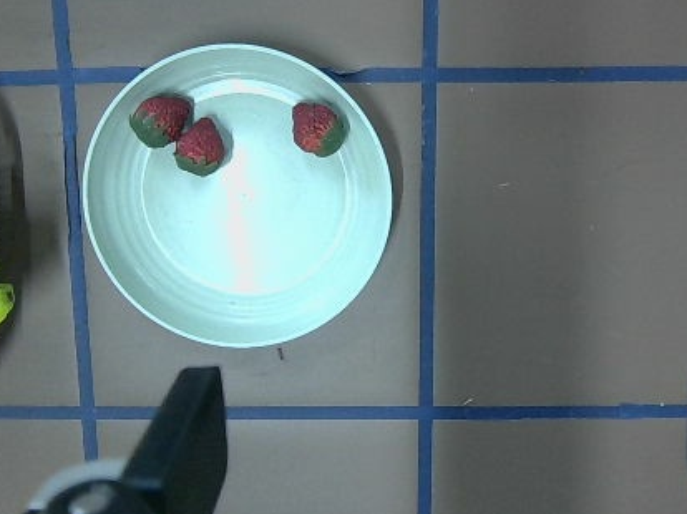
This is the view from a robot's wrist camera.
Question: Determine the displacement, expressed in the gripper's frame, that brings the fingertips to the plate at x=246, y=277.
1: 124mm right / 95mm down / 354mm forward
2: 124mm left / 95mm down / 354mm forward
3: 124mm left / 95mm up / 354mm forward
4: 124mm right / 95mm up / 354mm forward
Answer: 2: 124mm left / 95mm down / 354mm forward

